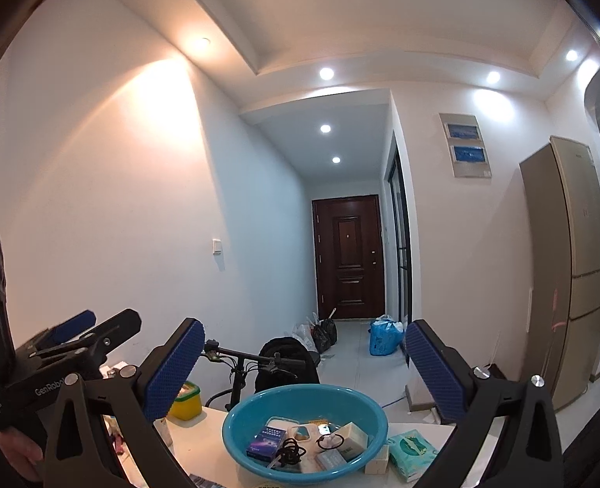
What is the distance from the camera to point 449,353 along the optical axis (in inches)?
2.82

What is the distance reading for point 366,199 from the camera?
408.5 cm

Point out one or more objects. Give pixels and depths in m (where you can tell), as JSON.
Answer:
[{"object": "tissue pack", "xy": [411, 452]}, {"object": "tub", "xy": [185, 401], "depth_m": 0.487}, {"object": "door", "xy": [348, 259], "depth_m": 4.136}]

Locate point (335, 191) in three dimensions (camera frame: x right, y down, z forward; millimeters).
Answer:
(627, -938, 4212)

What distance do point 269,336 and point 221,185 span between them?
139.7 centimetres

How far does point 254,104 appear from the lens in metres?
1.76

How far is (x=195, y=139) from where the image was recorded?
1.27 m

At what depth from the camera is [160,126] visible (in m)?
0.98

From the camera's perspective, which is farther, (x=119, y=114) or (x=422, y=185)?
(x=422, y=185)

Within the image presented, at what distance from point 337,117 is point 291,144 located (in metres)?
0.76

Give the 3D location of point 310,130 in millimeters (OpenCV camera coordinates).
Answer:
(112, -1198, 2326)

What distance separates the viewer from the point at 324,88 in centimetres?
159.4

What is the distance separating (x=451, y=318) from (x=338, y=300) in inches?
114.89

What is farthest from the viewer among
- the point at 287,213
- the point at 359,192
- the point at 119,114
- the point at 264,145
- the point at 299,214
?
the point at 359,192

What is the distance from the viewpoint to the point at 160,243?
1012mm

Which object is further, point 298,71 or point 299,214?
point 299,214

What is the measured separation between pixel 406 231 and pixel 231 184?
68.87 inches

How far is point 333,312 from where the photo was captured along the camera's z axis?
3.79 m
